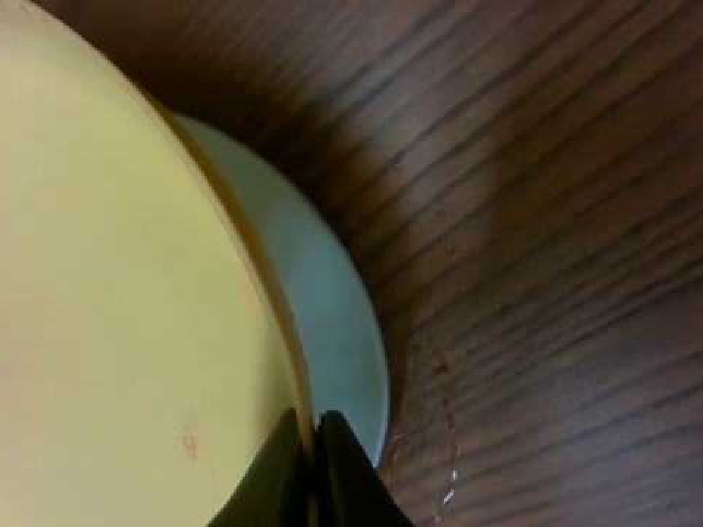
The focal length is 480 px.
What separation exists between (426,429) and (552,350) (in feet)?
0.171

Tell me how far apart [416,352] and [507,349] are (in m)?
0.030

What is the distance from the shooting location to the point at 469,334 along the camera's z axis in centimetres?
16.3

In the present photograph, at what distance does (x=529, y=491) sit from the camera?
174 millimetres

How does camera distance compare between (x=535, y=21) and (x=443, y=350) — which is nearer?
(x=535, y=21)

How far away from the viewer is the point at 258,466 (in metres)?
0.068

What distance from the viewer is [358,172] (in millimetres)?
155

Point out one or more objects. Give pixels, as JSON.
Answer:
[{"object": "pale plate", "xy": [322, 308]}]

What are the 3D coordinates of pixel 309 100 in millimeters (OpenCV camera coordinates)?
(-14, -53, 152)

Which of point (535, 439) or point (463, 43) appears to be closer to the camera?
point (463, 43)

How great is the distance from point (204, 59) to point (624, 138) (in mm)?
131

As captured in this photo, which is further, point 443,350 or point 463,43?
point 443,350

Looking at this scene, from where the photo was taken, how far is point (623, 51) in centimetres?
13.4

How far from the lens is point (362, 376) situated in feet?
0.522

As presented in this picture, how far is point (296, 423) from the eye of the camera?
0.275ft

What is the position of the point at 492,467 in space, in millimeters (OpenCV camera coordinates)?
(50, 73, 175)

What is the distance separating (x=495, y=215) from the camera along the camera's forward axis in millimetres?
151

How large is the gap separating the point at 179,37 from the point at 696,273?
0.577ft
